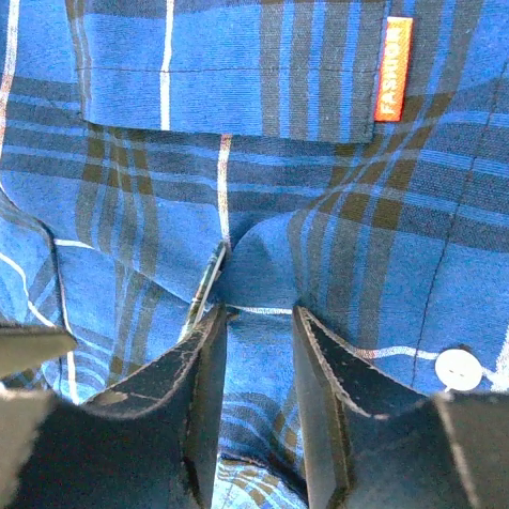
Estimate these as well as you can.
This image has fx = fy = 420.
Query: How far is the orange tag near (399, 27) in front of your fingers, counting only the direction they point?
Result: The orange tag near (399, 27) is 3.5 cm ahead.
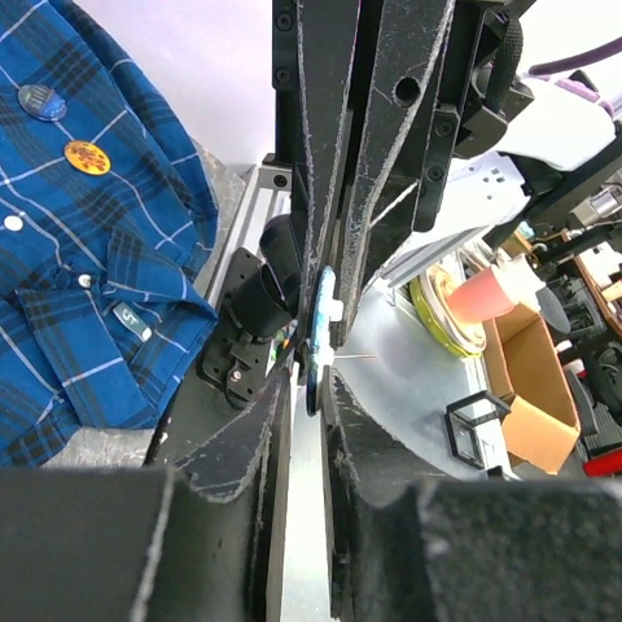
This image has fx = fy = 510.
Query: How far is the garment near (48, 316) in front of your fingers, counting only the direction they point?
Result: The garment near (48, 316) is 14.6 cm ahead.
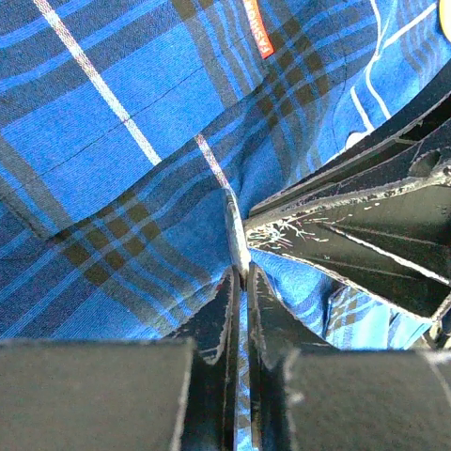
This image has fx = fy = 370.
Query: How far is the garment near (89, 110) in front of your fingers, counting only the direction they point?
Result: The garment near (89, 110) is 2.3 cm ahead.
